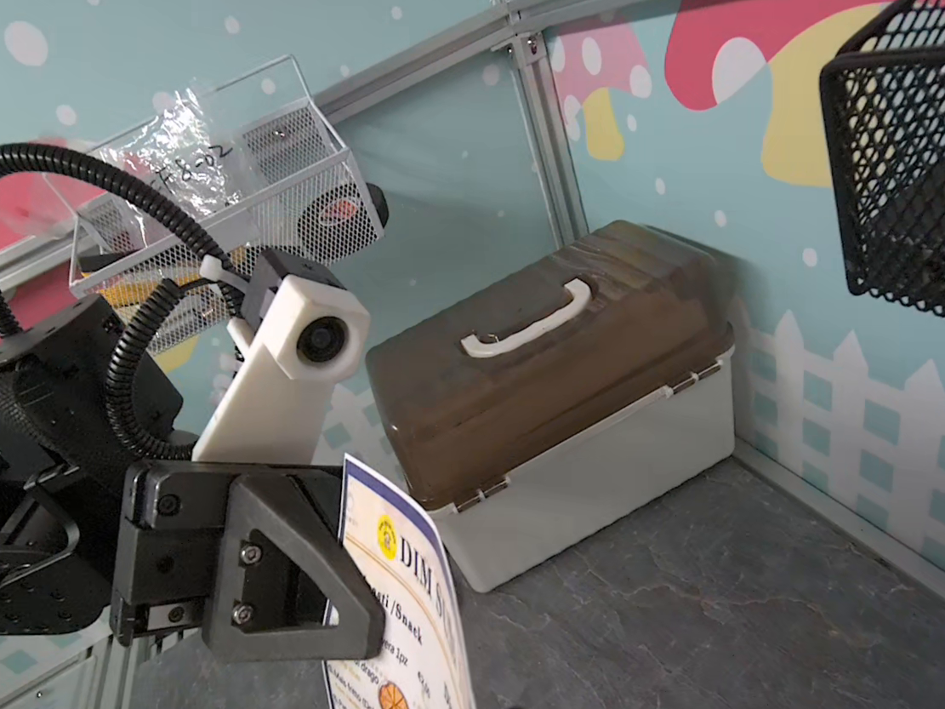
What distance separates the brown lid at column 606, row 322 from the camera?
From where the picture was taken, the brown lid at column 606, row 322 is about 48.9 cm away.

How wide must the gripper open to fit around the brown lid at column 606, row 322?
Side to side, the width of the brown lid at column 606, row 322 is about 17.3 cm.

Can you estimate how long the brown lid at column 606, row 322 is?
Tip to tip, the brown lid at column 606, row 322 measures about 31.1 cm.

